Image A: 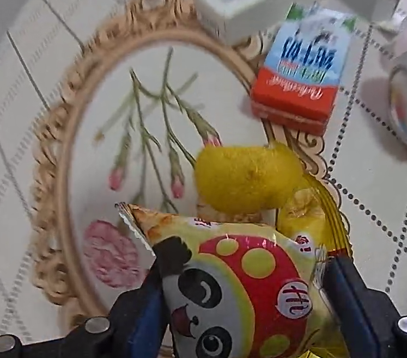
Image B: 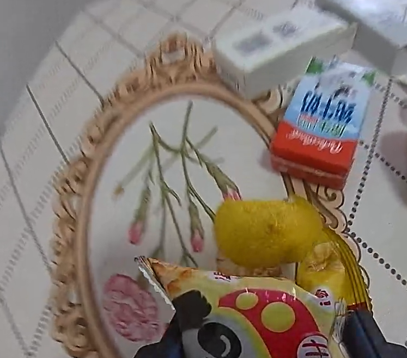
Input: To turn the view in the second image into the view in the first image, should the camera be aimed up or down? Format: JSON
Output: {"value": "down"}
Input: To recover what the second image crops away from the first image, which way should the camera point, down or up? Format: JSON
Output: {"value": "down"}
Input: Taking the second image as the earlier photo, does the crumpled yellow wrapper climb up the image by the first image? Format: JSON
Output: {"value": "yes"}
